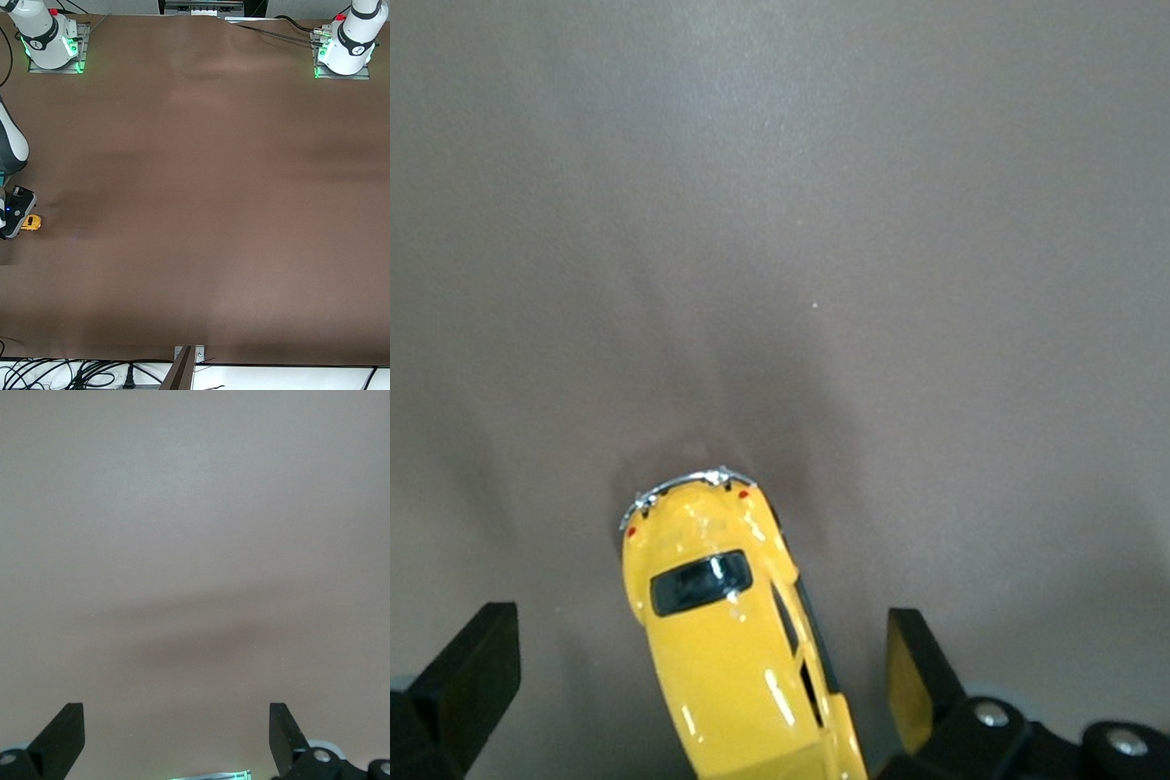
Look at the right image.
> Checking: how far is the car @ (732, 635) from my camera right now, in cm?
15.3 centimetres
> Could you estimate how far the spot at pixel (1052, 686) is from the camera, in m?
0.194 metres
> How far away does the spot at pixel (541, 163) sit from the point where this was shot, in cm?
17.3 centimetres
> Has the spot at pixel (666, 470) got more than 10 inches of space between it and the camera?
no
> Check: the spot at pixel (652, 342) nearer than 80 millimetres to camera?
no
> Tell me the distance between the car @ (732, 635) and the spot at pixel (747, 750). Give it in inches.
1.1 inches
